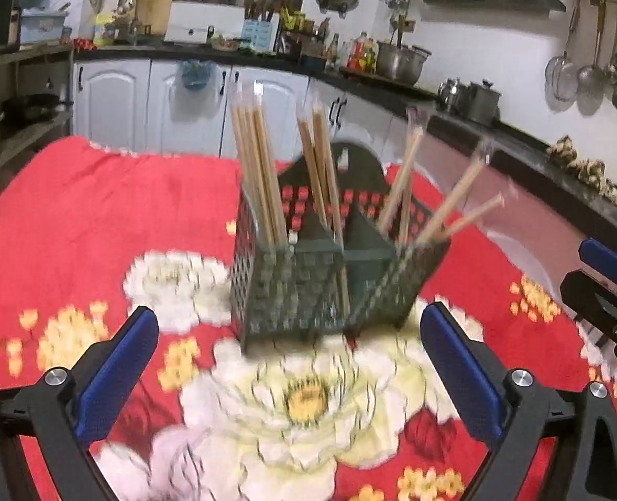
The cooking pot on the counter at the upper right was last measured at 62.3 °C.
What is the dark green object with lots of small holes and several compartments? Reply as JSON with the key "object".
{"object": "utensil caddy"}
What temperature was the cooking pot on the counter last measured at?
The cooking pot was last measured at 62.3 °C.
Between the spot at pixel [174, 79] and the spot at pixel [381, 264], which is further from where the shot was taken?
The spot at pixel [174, 79]
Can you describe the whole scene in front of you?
You are in a kitchen, facing a table covered with a red cloth printed with large pale flowers. A dark green perforated caddy holding bundles of sticks in clear wrapping stands on it, between your gripper's fingers. Behind it are white cabinets and a dark countertop crowded with pots, bottles and other kitchen items.
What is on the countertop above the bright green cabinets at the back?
The cabinets are white; bottles and kitchenware.
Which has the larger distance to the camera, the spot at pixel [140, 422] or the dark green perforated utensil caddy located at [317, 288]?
The dark green perforated utensil caddy located at [317, 288]
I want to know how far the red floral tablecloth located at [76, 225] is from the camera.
31.4 centimetres
